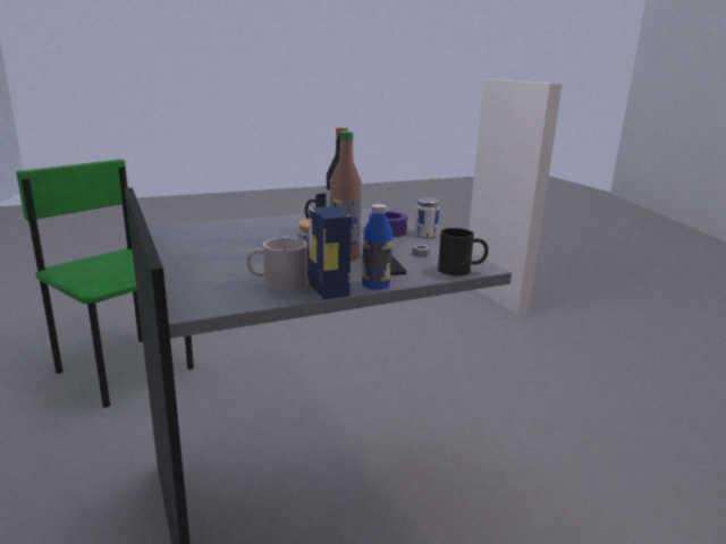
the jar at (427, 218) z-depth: 1.54 m
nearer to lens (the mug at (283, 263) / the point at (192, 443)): The mug at (283, 263)
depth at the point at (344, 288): 1.16 m
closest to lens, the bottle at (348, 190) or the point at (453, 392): The bottle at (348, 190)
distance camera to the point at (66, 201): 2.25 m
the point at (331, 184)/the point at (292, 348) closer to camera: The point at (331, 184)
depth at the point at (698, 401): 2.33 m
